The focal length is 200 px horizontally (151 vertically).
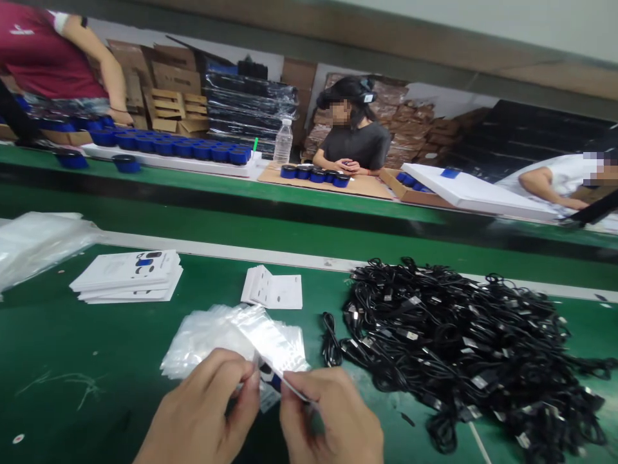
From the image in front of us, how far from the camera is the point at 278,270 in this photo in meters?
0.38

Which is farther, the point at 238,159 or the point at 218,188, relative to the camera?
the point at 238,159

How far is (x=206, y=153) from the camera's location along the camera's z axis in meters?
0.67

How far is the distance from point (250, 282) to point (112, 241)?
296 millimetres

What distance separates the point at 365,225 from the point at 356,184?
0.25m

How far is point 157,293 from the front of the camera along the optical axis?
285mm

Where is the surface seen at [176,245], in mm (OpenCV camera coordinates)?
(-263, 36, 390)

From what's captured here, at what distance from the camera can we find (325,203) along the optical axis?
2.192 feet

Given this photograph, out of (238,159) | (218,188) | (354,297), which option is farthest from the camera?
(238,159)

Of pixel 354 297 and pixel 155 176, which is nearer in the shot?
pixel 354 297

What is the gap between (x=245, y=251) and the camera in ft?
1.32

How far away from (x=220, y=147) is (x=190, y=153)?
10.5 centimetres

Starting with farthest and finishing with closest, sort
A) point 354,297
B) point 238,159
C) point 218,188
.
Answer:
point 238,159, point 218,188, point 354,297

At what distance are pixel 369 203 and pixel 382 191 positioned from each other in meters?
0.17

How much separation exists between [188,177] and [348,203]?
21.74 inches

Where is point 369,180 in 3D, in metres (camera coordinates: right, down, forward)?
(0.277, -0.309, 0.929)

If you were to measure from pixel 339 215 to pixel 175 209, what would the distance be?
1.748ft

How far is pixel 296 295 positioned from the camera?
0.34 metres

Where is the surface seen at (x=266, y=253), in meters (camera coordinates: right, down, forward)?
(-0.087, 0.058, 0.409)

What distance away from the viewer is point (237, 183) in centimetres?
67.7

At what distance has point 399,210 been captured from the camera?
724 mm

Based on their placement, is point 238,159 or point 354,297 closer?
point 354,297

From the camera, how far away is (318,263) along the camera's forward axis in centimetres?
41.6
